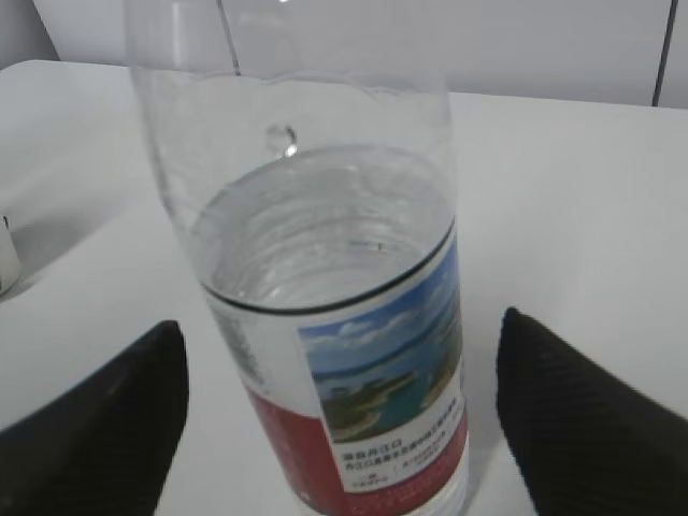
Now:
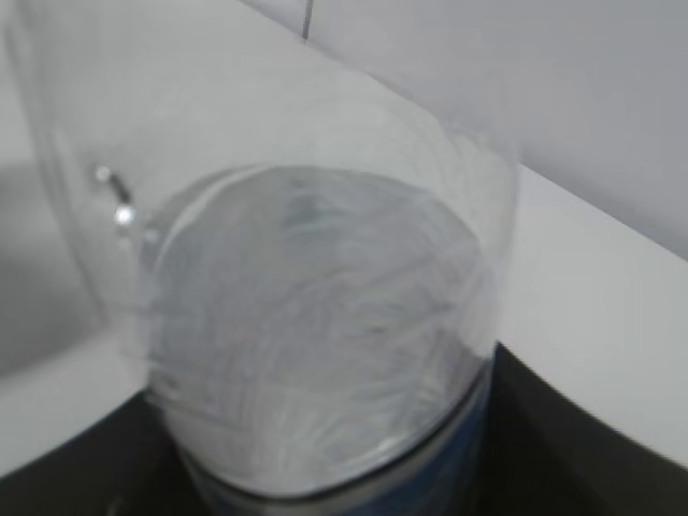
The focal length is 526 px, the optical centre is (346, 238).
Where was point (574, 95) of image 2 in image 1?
[462, 16]
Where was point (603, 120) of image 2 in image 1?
[493, 25]
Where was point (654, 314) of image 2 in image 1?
[592, 153]
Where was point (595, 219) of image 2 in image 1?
[524, 106]
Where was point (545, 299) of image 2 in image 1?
[501, 179]
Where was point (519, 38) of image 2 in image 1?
out of view
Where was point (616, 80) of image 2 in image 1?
out of view
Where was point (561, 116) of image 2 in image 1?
[461, 38]
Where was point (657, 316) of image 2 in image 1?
[596, 153]
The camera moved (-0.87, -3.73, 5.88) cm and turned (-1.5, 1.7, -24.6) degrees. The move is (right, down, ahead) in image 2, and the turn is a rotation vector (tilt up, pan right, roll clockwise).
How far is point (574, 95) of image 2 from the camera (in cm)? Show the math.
Match in image 1: (462, 16)
Lens distortion: small
With the camera's turn undone = (462, 16) rotated by (1.5, -1.7, 24.6) degrees = (532, 68)
Disparity in x = 532 - 574 = -42 px
Pixels from centre = 532 - 346 = 186 px
Depth = (focal length × move right - pixels from centre × move ahead) / disparity = (526 × (-0.87) - 186 × 5.88) / (-42) = (-457.62 - 1093.68) / (-42) = -1551.3 / (-42) = 36.9 cm
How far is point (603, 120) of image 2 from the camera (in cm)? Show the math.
Match in image 1: (493, 25)
Lens distortion: small
With the camera's turn undone = (493, 25) rotated by (1.5, -1.7, 24.6) degrees = (556, 89)
Disparity in x = 556 - 603 = -47 px
Pixels from centre = 556 - 346 = 210 px
Depth = (focal length × move right - pixels from centre × move ahead) / disparity = (526 × (-0.87) - 210 × 5.88) / (-47) = (-457.62 - 1234.8) / (-47) = -1692.42 / (-47) = 36.0 cm
